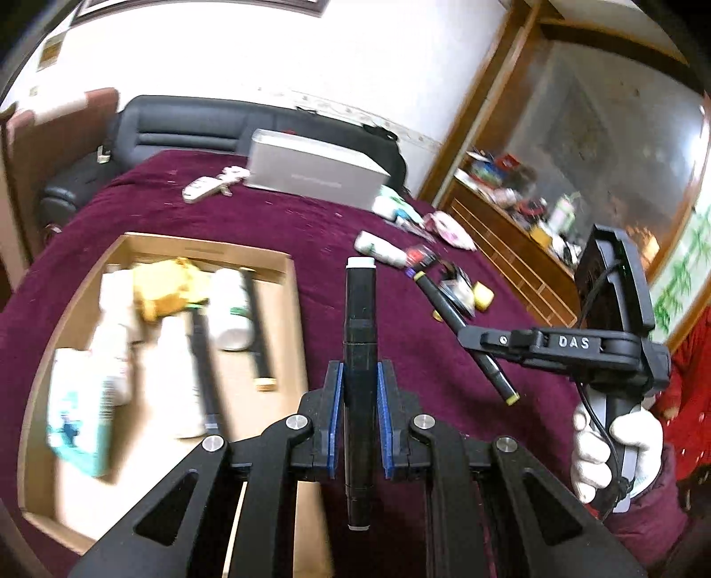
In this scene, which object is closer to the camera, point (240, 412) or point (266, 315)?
point (240, 412)

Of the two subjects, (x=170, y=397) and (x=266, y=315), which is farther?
(x=266, y=315)

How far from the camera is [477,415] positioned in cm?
26.7

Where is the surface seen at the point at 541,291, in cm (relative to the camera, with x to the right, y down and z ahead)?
(76.0, -4.4, 94.1)

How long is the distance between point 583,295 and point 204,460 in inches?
11.72

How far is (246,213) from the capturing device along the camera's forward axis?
40.1 cm

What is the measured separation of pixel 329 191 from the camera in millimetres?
529

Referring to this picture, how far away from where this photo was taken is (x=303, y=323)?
28.1 centimetres

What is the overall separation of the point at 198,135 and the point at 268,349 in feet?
4.69

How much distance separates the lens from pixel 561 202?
3.191 ft

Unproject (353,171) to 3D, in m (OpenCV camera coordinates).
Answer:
(-0.005, -0.261, 0.507)

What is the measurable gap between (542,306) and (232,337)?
3.718 feet

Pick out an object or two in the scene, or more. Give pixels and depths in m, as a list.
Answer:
- grey box (310, 174): 0.490 m
- remote (205, 187): 0.387 m
- cardboard box (291, 284): 0.261 m
- wooden cabinet (510, 240): 1.062 m

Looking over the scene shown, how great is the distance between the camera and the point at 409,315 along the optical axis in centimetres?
36.2

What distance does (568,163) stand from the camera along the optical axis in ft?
3.02

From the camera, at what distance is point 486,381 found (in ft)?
1.03

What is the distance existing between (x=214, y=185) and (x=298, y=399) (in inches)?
16.05

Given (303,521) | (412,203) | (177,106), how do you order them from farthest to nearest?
(177,106) → (412,203) → (303,521)
